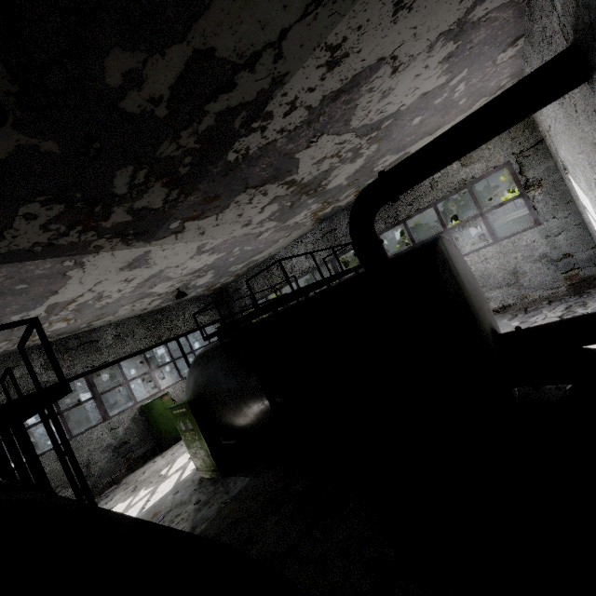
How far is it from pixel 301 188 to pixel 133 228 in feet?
16.1

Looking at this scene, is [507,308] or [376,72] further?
[507,308]

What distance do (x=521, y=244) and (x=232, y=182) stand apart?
33.8 ft

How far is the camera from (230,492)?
7820mm

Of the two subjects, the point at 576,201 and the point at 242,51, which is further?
the point at 576,201

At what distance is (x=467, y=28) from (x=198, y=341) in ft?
146

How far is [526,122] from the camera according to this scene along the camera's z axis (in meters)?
9.83

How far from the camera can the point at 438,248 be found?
18.4 feet

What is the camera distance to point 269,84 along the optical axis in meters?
4.53

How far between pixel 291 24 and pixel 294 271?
13.1 meters

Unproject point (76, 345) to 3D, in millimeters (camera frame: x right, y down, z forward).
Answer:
(-10263, 2225, 13828)

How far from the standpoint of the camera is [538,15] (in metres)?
5.17

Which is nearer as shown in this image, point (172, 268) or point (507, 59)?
point (507, 59)

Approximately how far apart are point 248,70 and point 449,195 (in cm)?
1003

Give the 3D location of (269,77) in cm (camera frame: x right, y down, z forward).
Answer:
(-42, -326, 441)

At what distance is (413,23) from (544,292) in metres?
10.1

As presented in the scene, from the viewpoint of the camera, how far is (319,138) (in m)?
6.79

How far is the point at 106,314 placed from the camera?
13.1 m

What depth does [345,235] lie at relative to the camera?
14469mm

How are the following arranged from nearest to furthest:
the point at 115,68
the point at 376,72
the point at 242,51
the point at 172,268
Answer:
1. the point at 115,68
2. the point at 242,51
3. the point at 376,72
4. the point at 172,268

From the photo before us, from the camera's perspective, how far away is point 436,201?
11930 millimetres

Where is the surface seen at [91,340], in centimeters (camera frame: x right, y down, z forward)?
(-992, 204, 1433)

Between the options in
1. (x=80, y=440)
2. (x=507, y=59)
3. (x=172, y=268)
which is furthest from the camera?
(x=80, y=440)
